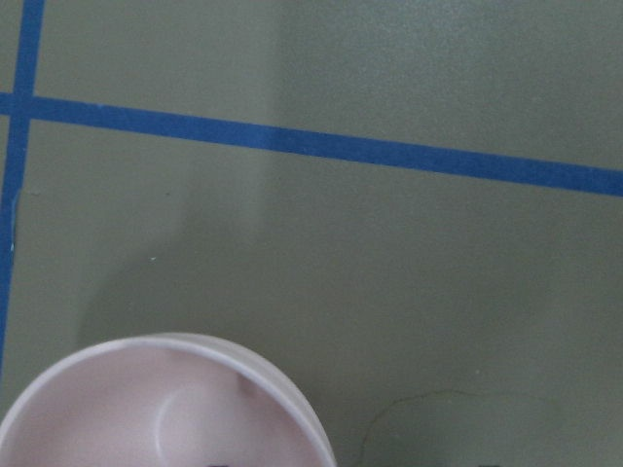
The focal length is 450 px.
- How far from the camera would you say the spot at (376, 29) is, in metres?
- The depth of the spot at (376, 29) is 0.179 m.
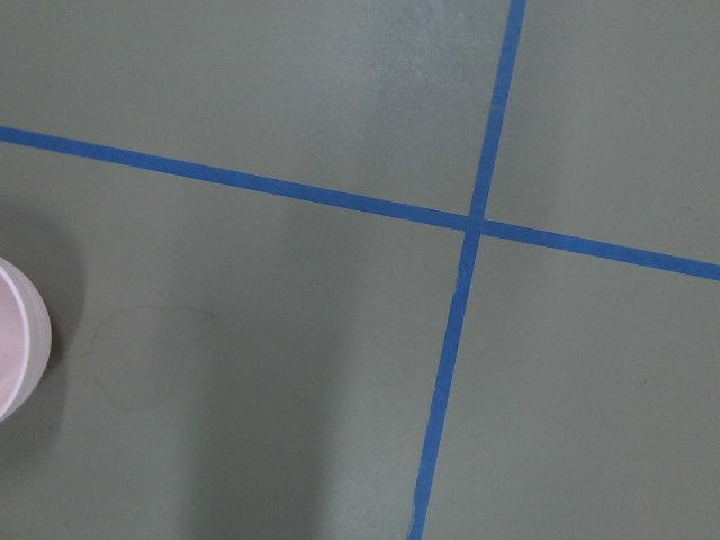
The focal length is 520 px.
- How far from the camera would you say the spot at (253, 253) is, in metres?
- The depth of the spot at (253, 253) is 0.339 m.
